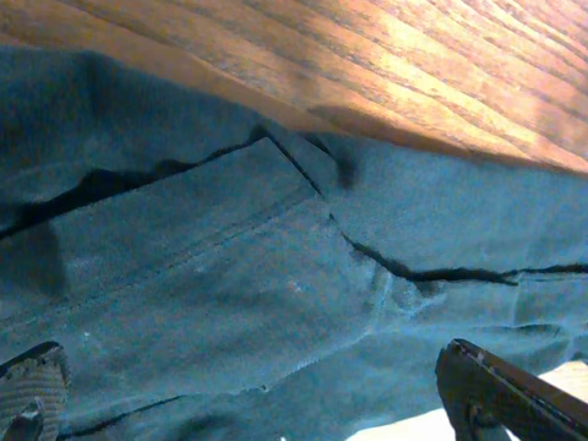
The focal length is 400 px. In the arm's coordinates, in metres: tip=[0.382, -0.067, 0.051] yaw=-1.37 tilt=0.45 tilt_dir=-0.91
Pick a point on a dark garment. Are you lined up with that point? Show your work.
Dark garment: at (252, 263)
Where the gripper would land: (202, 293)
Gap right in the image: about 0.018 m
Gap up in the image: about 0.009 m
Image right, in the arm's axes = (cos(yaw), sin(yaw)) = (cos(-1.37), sin(-1.37)) = (0.199, -0.980)
Image up, in the arm's axes = (-sin(yaw), cos(yaw)) = (0.980, 0.199)
Move = gap right * image right + gap up * image up = 0.018 * (0.199, -0.980) + 0.009 * (0.980, 0.199) = (0.012, -0.016) m
New position = tip + move = (0.382, -0.067) + (0.012, -0.016) = (0.394, -0.083) m
Length of the move = sqrt(0.012^2 + (-0.016)^2) = 0.02000 m
Lined up (within 0.02 m)? 0.02000 >= 0.02, so no
